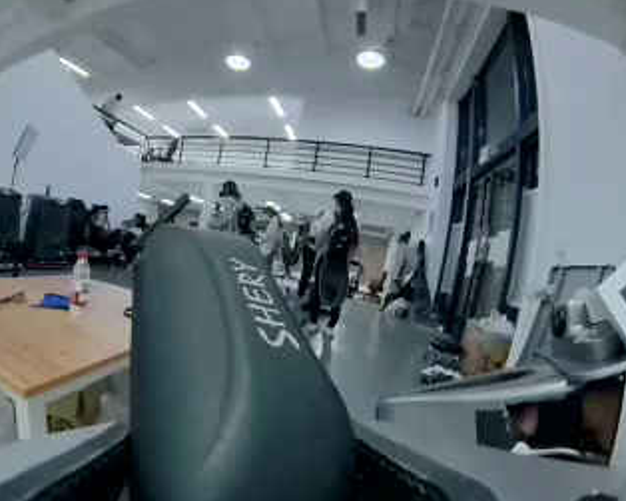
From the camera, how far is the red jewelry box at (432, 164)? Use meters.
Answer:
red jewelry box not visible
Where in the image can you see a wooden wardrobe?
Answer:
not in frame
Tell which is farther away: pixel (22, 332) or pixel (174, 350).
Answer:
pixel (22, 332)
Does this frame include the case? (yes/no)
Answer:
yes
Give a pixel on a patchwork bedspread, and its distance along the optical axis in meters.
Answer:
no patchwork bedspread visible
